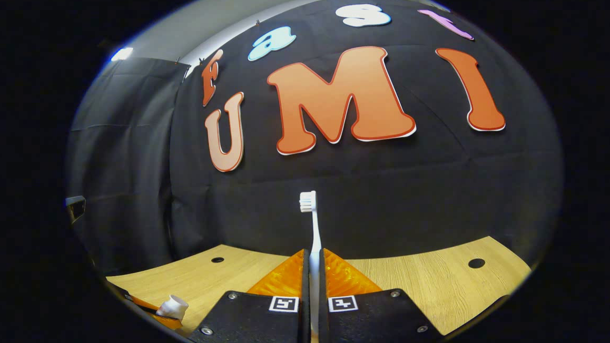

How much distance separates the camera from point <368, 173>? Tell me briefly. Around 364 millimetres.
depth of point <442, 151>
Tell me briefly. Its depth is about 278 millimetres.
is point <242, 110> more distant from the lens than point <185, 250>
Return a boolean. false
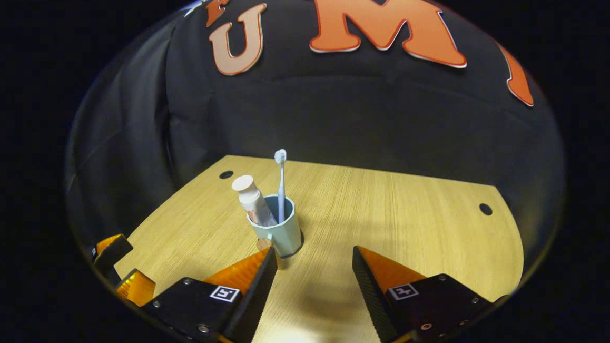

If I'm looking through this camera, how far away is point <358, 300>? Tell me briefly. Depth: 162 millimetres.
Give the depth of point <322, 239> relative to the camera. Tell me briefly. Maybe 277 millimetres.
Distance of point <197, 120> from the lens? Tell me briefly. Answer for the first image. Its depth is about 667 millimetres.
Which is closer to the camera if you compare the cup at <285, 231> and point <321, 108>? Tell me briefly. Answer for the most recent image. The cup at <285, 231> is closer.
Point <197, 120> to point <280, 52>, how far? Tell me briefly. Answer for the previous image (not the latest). Estimated: 529 millimetres.
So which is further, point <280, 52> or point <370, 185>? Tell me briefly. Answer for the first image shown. Point <280, 52> is farther.
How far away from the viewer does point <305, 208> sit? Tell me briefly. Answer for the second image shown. 355 millimetres.
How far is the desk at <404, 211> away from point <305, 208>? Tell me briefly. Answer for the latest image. approx 221 millimetres
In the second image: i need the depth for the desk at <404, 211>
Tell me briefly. Roughly 314 millimetres from the viewpoint.
